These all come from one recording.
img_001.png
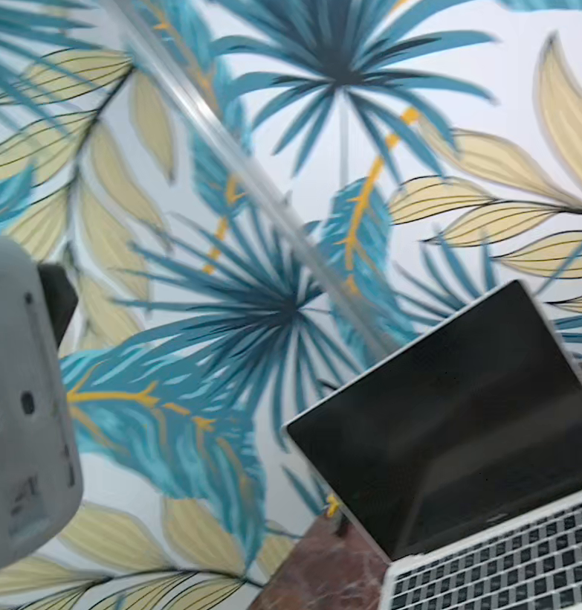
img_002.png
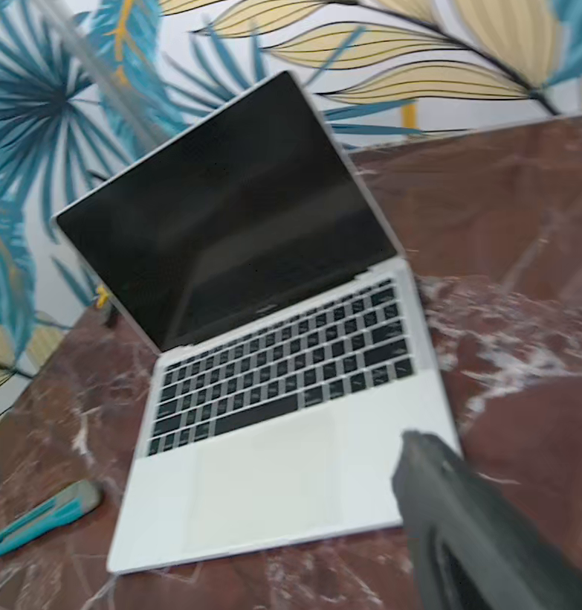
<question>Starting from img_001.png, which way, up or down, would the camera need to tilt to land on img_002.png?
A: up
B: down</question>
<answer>B</answer>
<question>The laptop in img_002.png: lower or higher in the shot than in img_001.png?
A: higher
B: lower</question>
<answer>A</answer>
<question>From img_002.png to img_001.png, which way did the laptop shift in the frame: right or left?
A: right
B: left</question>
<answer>A</answer>
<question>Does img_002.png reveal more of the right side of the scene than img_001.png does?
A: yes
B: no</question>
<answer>A</answer>
